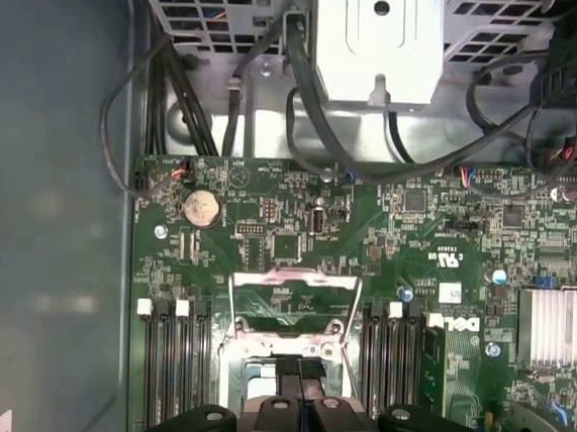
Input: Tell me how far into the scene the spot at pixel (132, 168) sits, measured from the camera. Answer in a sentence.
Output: The camera sees the spot at pixel (132, 168) at a depth of 23.0 centimetres.
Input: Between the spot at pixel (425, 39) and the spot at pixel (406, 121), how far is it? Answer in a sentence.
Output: The segment joining the spot at pixel (406, 121) and the spot at pixel (425, 39) has a length of 10.1 centimetres.
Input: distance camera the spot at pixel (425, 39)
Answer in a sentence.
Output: In camera coordinates, the spot at pixel (425, 39) has a depth of 15.4 centimetres.
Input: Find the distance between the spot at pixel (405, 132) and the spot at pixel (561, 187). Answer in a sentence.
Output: Taking depth into account, the spot at pixel (405, 132) and the spot at pixel (561, 187) are 9.7 centimetres apart.
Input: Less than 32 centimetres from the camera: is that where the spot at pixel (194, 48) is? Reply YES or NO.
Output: YES
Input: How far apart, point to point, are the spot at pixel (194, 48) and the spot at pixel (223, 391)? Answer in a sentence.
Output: The actual distance between the spot at pixel (194, 48) and the spot at pixel (223, 391) is close to 20.2 centimetres.
